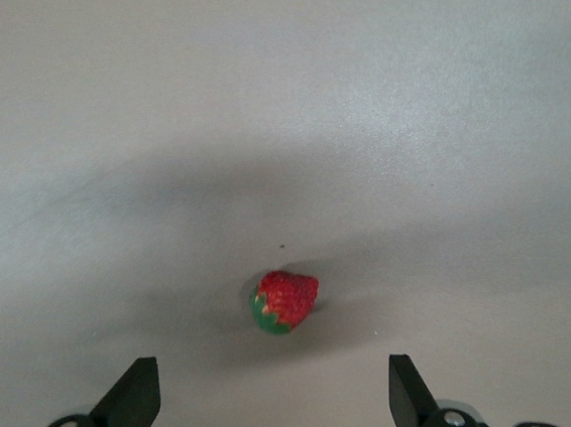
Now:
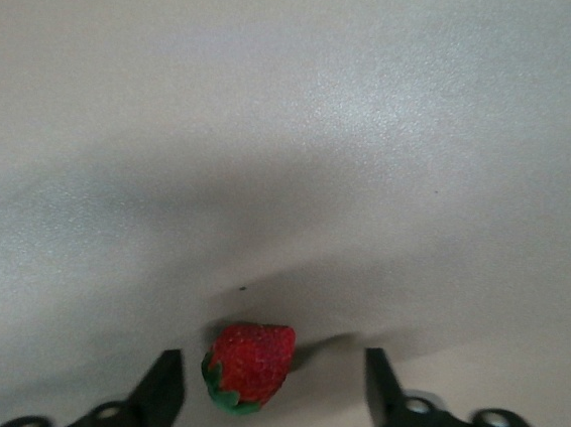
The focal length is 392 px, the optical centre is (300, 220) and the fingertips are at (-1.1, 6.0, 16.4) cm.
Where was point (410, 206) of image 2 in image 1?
[411, 194]
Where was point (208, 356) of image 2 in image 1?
[255, 289]
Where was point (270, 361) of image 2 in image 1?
[300, 298]
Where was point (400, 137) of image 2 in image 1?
[407, 142]
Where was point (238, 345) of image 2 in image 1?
[278, 284]
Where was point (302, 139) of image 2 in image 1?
[334, 138]
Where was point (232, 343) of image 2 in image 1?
[273, 282]
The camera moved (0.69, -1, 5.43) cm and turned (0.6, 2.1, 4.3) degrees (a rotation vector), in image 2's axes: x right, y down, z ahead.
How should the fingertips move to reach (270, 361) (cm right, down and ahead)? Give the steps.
In image 1: (300, 298)
Lens distortion: small
Corrected for the turn = (300, 298) rotated by (-0.6, -2.1, -4.3) degrees = (292, 303)
Disparity in y = 303 - 361 = -58 px
Pixels from centre = 303 - 220 = 83 px
Depth = (focal length * move down - pixels from centre * move ahead) / disparity = (392 * (-1) - 83 * 5.43) / (-58) = (-392 - 450.69) / (-58) = -842.69 / (-58) = 14.5 cm
Right of the camera = (x - centre x) * depth / focal length = (270 - 300) * 14.5 / 392 = -1.1 cm
Down from the camera = (y - centre y) * depth / focal length = (361 - 220) * 14.5 / 392 = 5.2 cm
From the fingertips = (right, down, depth) - fingertips = (-1.1, 5.2, 14.5) - (-1.1, 6.0, 16.4) = (0.0, -0.8, -1.9) cm
Between the fingers? yes
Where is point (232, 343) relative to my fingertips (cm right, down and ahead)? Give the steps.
In image 1: (273, 282)
Lens distortion: small
Corrected for the turn = (273, 282) rotated by (-0.6, -2.1, -4.3) degrees = (263, 289)
Disparity in y = 289 - 343 = -54 px
Pixels from centre = 289 - 220 = 69 px
Depth = (focal length * move down - pixels from centre * move ahead) / disparity = (392 * (-1) - 69 * 5.43) / (-54) = (-392 - 374.67) / (-54) = -766.67 / (-54) = 14.2 cm
Right of the camera = (x - centre x) * depth / focal length = (232 - 300) * 14.2 / 392 = -2.5 cm
Down from the camera = (y - centre y) * depth / focal length = (343 - 220) * 14.2 / 392 = 4.5 cm
From the fingertips = (right, down, depth) - fingertips = (-2.5, 4.5, 14.2) - (-1.1, 6.0, 16.4) = (-1.4, -1.5, -2.2) cm
Between the fingers? maybe
